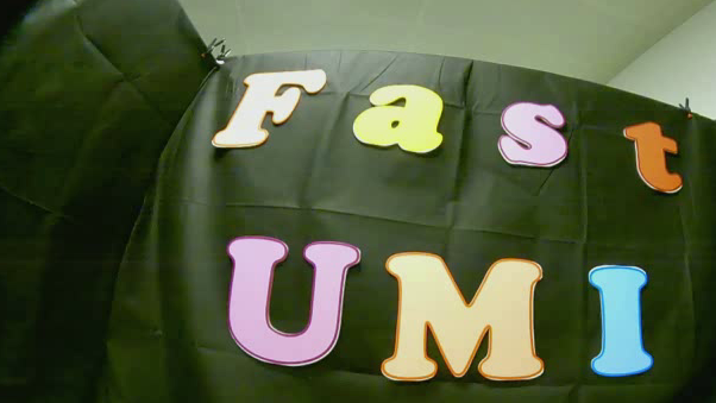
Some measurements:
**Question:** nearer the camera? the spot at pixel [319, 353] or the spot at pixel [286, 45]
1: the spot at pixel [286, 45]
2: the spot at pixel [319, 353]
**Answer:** 2

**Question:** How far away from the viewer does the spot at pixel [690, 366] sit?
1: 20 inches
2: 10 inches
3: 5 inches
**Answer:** 1

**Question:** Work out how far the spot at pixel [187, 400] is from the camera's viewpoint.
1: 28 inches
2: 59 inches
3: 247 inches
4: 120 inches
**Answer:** 1

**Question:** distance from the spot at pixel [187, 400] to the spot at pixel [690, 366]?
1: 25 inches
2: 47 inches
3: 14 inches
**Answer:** 2

